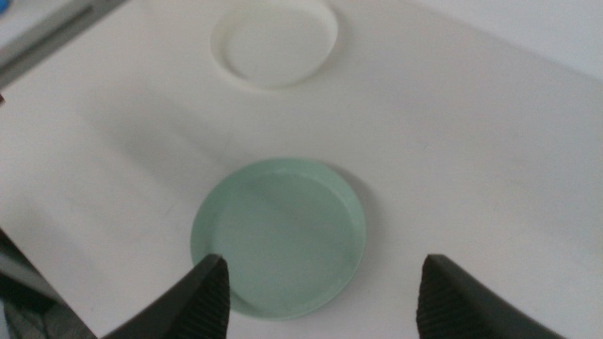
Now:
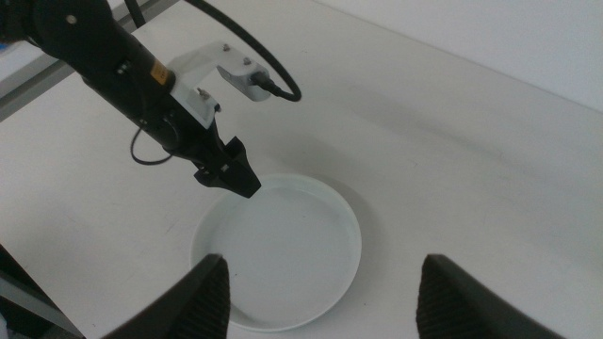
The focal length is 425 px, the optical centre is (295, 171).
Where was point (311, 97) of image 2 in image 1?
[316, 76]
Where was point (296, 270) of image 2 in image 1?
[298, 257]
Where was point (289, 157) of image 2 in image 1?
[292, 139]
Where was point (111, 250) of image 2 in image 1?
[109, 234]
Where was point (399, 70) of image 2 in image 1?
[409, 47]
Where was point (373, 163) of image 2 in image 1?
[379, 146]
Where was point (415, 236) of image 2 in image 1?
[421, 224]
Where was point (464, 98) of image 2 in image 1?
[475, 78]
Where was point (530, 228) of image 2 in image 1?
[541, 216]
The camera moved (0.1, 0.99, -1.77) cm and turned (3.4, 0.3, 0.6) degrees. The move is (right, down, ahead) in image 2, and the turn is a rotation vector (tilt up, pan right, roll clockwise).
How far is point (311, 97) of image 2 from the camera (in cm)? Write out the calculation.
In image 1: (316, 76)
Lens distortion: small
Without the rotation = (316, 76) rotated by (-3.4, -0.3, -0.6) degrees = (313, 102)
Parallax in y = 102 - 97 = 5 px, too small to triangulate
Estimated depth: about 61.9 cm
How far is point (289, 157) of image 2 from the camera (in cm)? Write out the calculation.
In image 1: (292, 139)
Lens distortion: small
Without the rotation = (292, 139) rotated by (-3.4, -0.3, -0.6) degrees = (290, 164)
Parallax in y = 164 - 157 = 7 px, too small to triangulate
Estimated depth: about 55.9 cm
